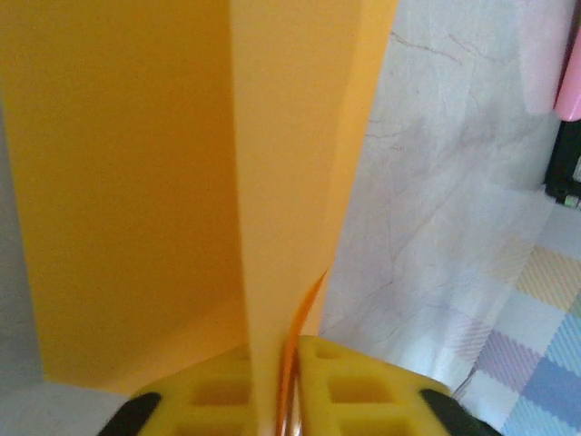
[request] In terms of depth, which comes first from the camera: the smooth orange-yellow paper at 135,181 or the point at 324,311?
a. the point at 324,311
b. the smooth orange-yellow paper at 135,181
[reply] b.
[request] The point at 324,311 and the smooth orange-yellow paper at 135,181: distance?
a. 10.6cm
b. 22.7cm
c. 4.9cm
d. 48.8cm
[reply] a.
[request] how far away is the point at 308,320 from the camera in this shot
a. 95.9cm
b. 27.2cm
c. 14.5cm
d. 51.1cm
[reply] c.
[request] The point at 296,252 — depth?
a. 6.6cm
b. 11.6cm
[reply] b.
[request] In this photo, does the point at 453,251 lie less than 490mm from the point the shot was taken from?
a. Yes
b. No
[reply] a.
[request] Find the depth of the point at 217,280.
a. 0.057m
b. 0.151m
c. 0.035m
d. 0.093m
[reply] d.
